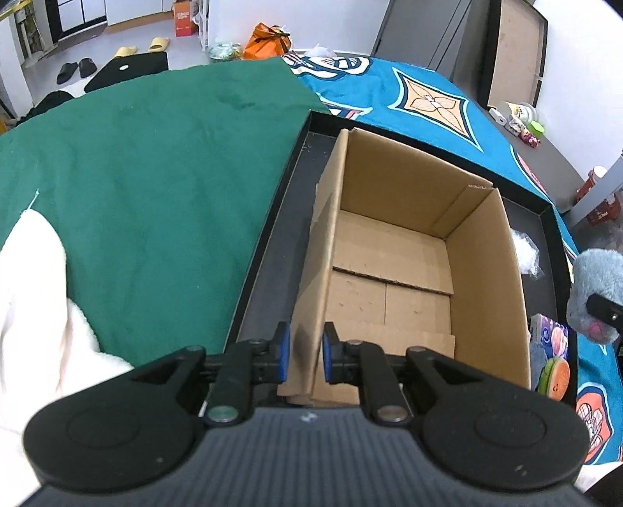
Does the spot at 305,317 lie farther from the camera than the green blanket at 148,175?
nope
Estimate the distance between the camera and the black tray at 269,249. (in millimeters)
about 261 mm
How far off is the open empty cardboard box at 393,273 from whoever took this picture, in millimeters?
about 248 mm
Based on this photo, what's the distance between the printed pack at 549,335 and the green blanket at 148,175, in millimeters?
about 512 mm
